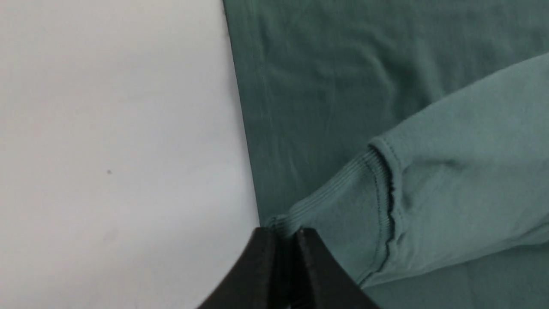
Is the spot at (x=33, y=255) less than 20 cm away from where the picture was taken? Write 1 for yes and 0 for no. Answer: 0
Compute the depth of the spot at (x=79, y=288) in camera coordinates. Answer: Maybe 31.0 cm.
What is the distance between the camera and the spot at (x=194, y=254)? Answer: Maybe 30.7 cm.
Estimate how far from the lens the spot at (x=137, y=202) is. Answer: Around 31.2 cm.
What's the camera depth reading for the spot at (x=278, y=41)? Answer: Approximately 31.2 cm.
